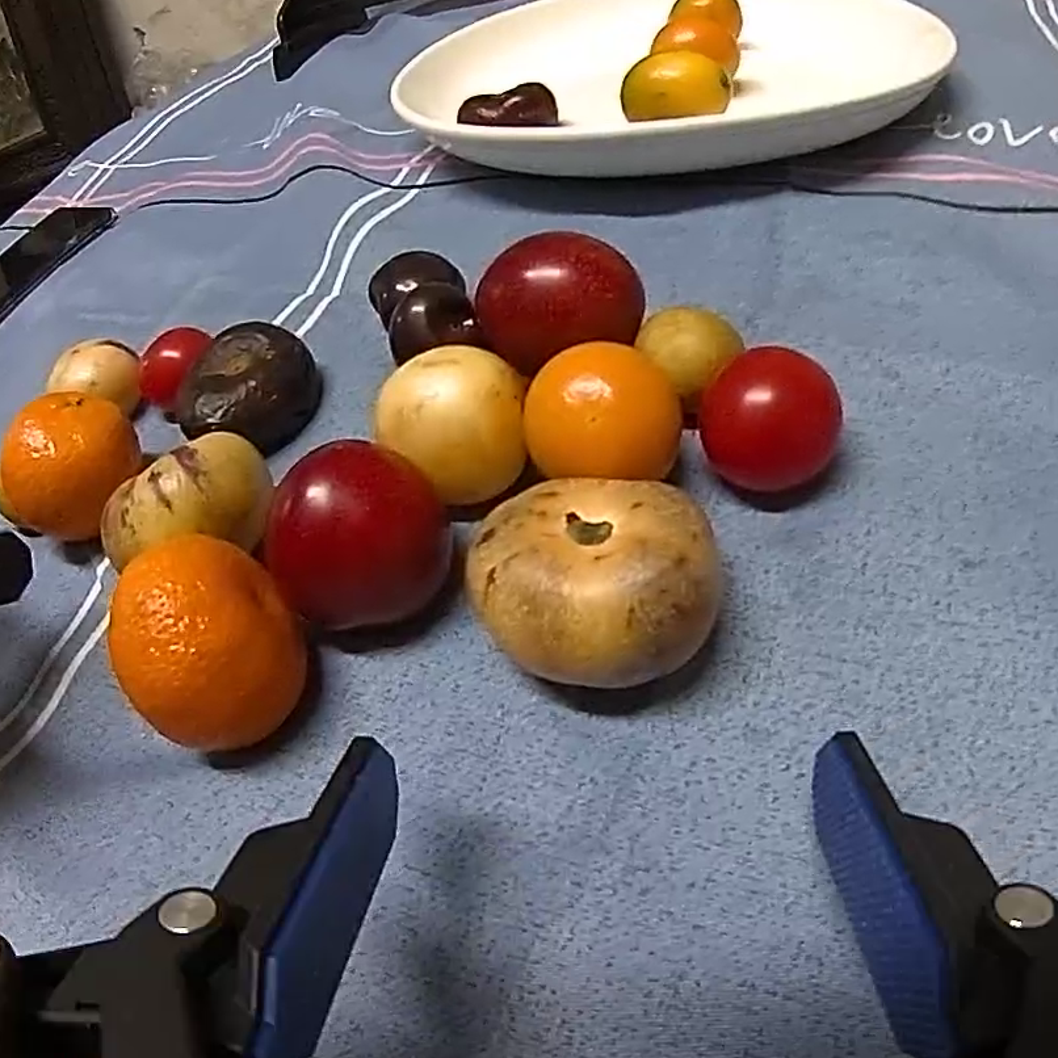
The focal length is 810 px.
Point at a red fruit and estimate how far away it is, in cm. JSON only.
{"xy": [355, 537], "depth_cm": 14.9}
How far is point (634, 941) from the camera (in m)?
0.118
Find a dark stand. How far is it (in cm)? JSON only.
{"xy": [326, 4], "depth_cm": 54.4}
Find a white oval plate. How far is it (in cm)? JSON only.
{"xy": [835, 58], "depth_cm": 33.0}
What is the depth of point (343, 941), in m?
0.087
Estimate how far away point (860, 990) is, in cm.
10.7
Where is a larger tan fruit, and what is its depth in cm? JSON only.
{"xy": [595, 584], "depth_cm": 13.2}
